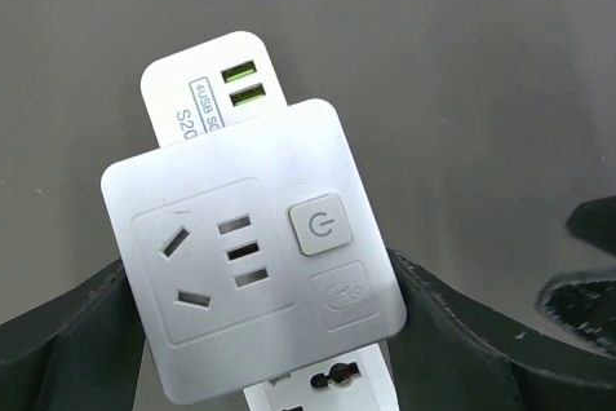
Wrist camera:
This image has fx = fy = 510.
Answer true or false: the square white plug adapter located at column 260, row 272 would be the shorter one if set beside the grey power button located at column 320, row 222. false
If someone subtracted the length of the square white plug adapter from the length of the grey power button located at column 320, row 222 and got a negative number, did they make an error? no
